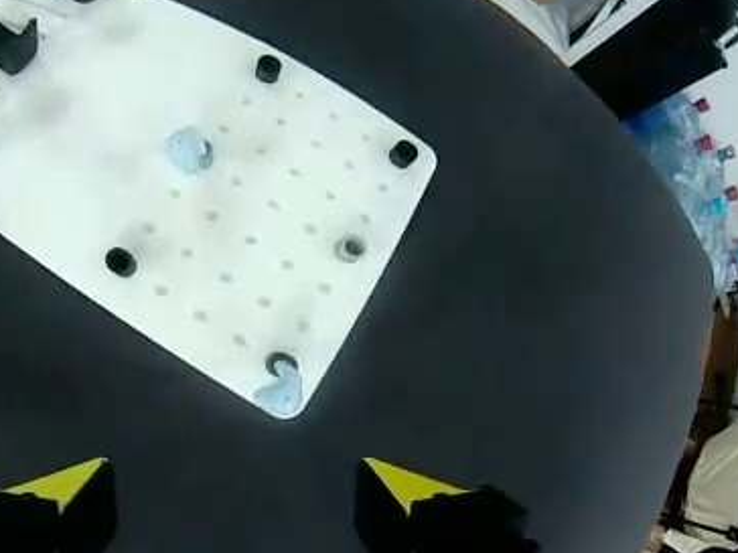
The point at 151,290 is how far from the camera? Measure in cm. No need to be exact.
16
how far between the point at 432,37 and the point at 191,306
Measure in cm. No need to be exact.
23
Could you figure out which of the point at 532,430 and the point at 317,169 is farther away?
point at 532,430
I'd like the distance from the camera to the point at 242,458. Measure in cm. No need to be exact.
17
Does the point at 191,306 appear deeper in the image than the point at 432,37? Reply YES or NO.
NO.
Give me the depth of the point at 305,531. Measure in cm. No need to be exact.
18
